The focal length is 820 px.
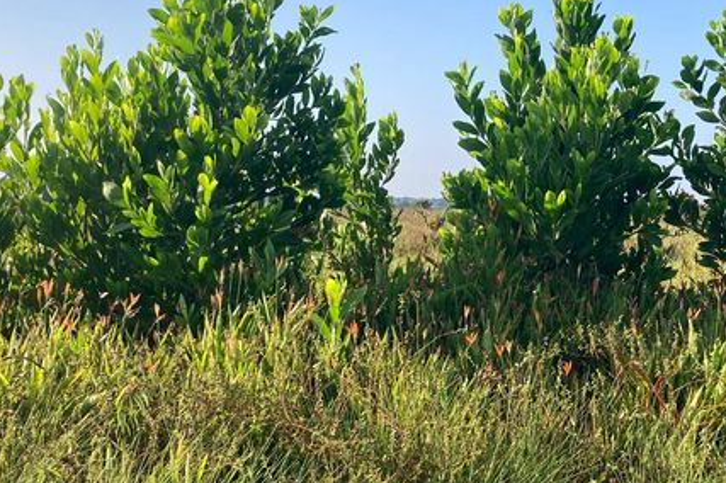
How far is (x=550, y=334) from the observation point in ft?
15.2

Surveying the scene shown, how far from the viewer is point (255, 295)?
4.89 meters

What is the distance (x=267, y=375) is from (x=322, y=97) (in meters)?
2.50

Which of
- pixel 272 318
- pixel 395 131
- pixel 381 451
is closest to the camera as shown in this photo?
pixel 381 451

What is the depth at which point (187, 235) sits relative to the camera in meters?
4.84

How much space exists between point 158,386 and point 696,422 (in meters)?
2.43

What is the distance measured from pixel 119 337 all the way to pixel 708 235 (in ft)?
13.0

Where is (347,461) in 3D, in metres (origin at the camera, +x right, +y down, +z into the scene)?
(-0.06, 0.86, 3.20)

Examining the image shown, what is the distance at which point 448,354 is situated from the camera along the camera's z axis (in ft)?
14.5

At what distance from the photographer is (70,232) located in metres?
5.36

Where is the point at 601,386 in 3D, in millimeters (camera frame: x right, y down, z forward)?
(1250, 764, 4218)

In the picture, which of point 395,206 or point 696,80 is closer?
point 696,80

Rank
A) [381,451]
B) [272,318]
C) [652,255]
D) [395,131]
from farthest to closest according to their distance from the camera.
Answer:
[395,131] > [652,255] > [272,318] > [381,451]

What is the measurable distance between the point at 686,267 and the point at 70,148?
6097 millimetres

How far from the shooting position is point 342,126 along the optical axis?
22.1ft

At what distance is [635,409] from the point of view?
3767mm

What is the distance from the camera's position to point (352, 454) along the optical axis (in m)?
3.20

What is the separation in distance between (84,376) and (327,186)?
7.71 ft

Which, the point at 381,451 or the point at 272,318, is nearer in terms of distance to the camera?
the point at 381,451

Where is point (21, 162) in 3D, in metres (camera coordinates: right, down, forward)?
(-2.21, -0.51, 5.51)

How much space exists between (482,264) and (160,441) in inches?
87.4

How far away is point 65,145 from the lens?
17.7 ft

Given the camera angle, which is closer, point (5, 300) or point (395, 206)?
point (5, 300)
